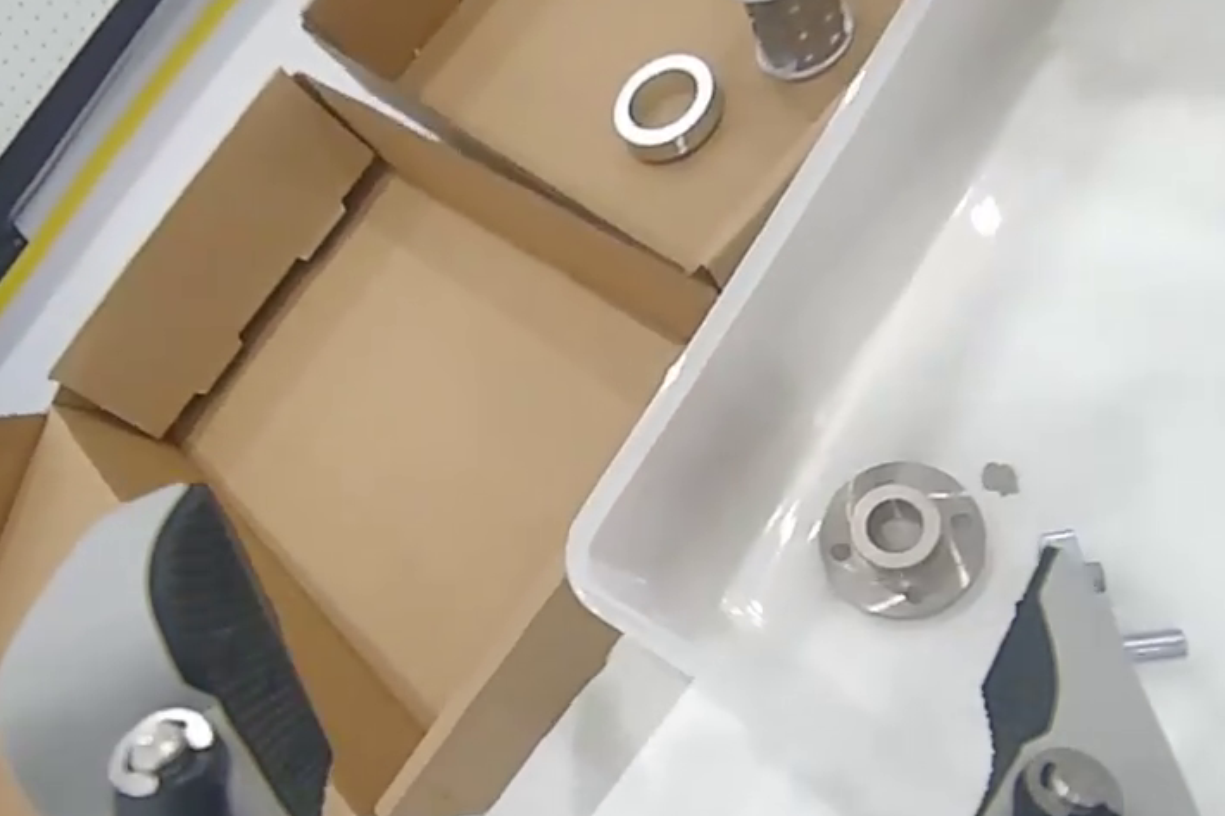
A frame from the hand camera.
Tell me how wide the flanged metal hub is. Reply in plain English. I'd say 0.056 m.
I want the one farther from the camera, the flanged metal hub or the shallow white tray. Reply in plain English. The flanged metal hub, it's more distant.
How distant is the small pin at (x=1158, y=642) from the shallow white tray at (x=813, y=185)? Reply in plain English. approx 0.177 m
